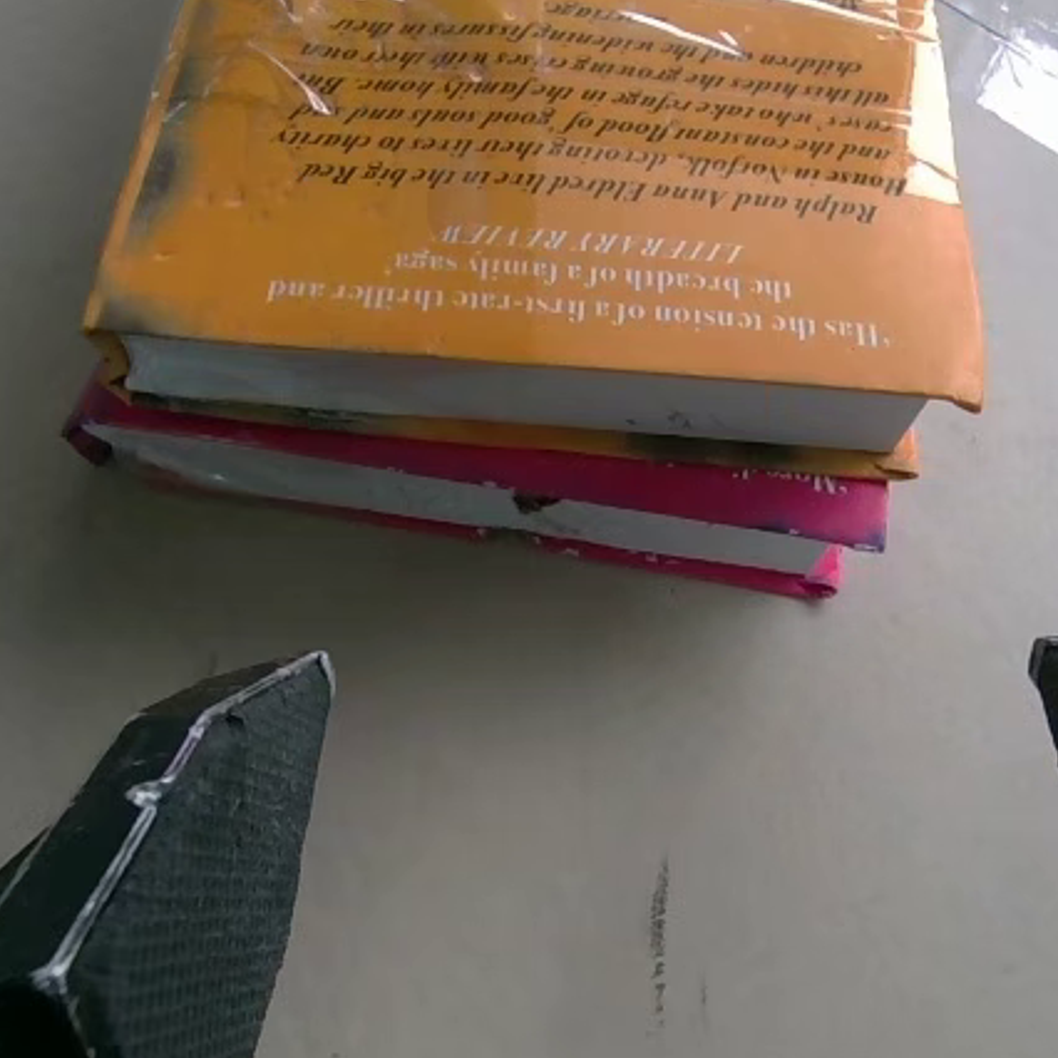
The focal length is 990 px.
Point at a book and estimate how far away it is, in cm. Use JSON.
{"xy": [619, 202], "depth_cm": 15.5}
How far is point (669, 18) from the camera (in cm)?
17.2
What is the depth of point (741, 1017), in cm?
16.9
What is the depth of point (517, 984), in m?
0.17
